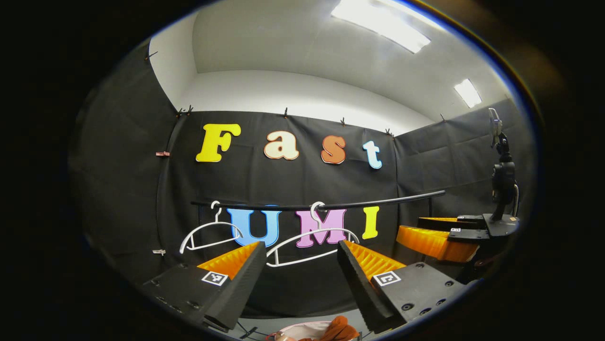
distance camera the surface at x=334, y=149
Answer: ~1068mm
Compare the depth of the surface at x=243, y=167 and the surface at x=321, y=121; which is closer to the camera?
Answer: The surface at x=243, y=167
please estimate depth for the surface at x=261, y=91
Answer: ~1428mm
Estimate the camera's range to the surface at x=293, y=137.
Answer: ~1020mm
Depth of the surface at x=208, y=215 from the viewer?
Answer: ~724mm
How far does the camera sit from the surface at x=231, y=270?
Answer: ~80mm
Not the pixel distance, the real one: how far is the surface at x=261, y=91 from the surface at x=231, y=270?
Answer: ~1772mm
